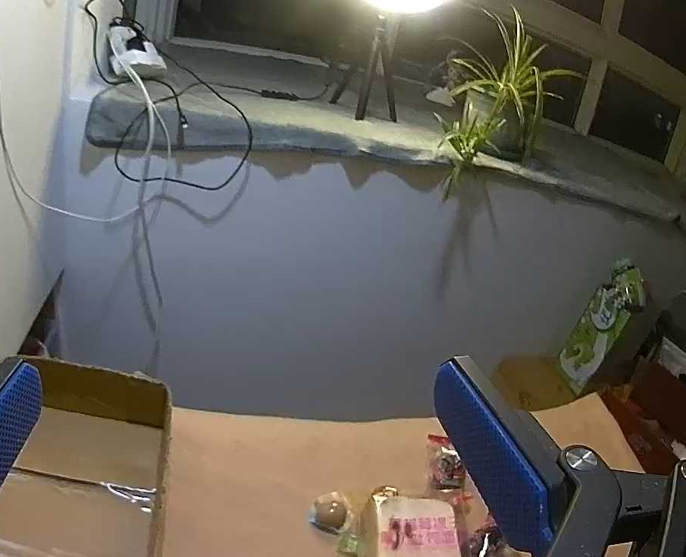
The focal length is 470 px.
Query: distance camera the empty cardboard box at pixel (66, 511)
Answer in metres. Return JSON.
Result: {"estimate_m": 0.297}
Query: Could you estimate how much farther the surface at (461, 150) is from the camera than the surface at (140, 455)? Answer in metres. Return JSON.
Result: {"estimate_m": 0.348}
Query: how far is it the empty cardboard box at pixel (66, 511) to the surface at (281, 147)
Answer in metres. Return JSON.
Result: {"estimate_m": 0.577}
Query: Guess how far the surface at (281, 147) is from the lens. Answer in metres. Return JSON.
Result: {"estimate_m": 0.694}
Query: From where this photo was taken, how far away is the surface at (444, 292)? Answer in metres. Return JSON.
Result: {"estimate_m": 0.924}
Query: Estimate the distance from the camera to the surface at (517, 77). Answer in metres. Return JSON.
Result: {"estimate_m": 0.792}
Query: Compute the depth of the surface at (193, 463) in camera coordinates. Answer in metres. Return JSON.
Result: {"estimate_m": 0.389}
